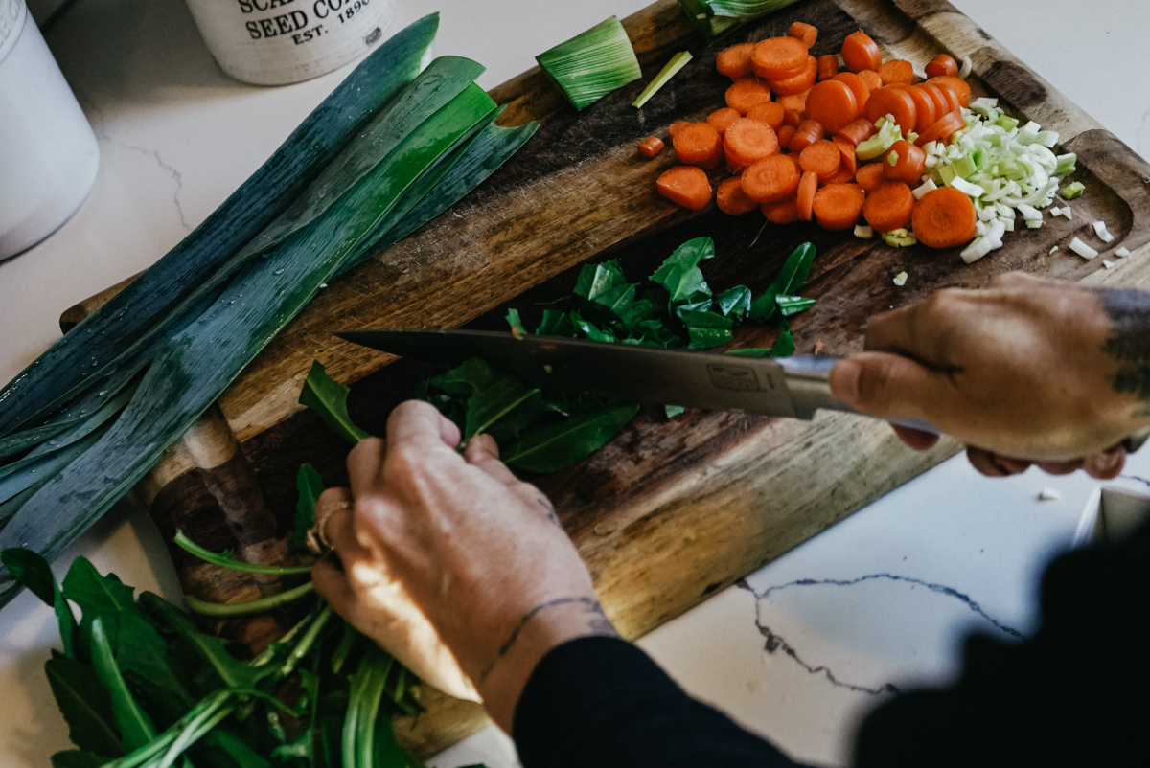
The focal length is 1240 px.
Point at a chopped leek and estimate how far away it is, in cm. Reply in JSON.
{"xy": [591, 63], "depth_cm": 66.7}
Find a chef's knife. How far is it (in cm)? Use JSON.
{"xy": [631, 372], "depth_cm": 52.6}
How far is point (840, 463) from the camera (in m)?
0.537
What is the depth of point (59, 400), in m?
0.588
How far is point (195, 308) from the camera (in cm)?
60.9
